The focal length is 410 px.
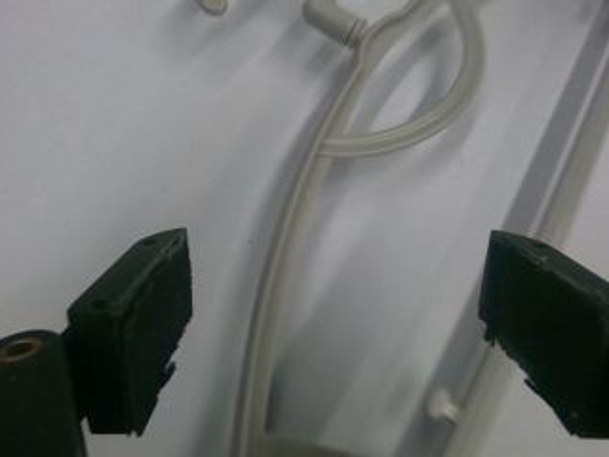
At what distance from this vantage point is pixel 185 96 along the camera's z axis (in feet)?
0.617

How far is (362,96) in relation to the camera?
0.195 metres

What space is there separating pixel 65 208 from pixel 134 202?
2.7cm

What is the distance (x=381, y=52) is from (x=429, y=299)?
12.7 cm

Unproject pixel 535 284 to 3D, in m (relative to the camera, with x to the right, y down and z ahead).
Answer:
(0.046, 0.011, 0.082)

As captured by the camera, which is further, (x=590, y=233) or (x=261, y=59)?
(x=261, y=59)

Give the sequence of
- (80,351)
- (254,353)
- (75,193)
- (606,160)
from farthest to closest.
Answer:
1. (606,160)
2. (75,193)
3. (254,353)
4. (80,351)

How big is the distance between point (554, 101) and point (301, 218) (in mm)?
142

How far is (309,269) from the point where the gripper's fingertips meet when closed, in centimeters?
4.5

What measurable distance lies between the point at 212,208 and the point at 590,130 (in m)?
0.180

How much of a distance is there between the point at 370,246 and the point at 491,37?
0.142m

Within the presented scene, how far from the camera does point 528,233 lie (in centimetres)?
17.1

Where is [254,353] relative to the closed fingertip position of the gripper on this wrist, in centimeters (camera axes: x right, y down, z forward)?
(-2.6, 3.6, 3.0)

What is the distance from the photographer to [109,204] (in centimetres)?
16.3

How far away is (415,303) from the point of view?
15.5 cm

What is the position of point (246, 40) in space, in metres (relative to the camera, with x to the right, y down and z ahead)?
(-0.029, -0.093, 0.204)

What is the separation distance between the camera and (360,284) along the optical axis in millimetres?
157

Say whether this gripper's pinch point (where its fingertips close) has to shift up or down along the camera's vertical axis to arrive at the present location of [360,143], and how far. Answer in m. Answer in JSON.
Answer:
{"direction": "up", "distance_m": 0.045}

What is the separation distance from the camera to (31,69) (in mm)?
190

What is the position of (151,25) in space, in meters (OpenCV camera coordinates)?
(-0.077, -0.102, 0.206)

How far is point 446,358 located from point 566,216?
8.4 centimetres

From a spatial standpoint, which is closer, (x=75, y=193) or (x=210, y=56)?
(x=75, y=193)

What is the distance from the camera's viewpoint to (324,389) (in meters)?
0.141

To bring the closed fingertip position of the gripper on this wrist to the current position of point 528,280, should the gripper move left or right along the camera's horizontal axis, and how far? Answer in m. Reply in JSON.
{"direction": "right", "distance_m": 0.037}

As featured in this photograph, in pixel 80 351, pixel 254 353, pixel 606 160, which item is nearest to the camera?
pixel 80 351

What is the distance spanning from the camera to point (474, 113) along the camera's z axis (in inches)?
7.71

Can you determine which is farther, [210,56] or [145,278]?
[210,56]
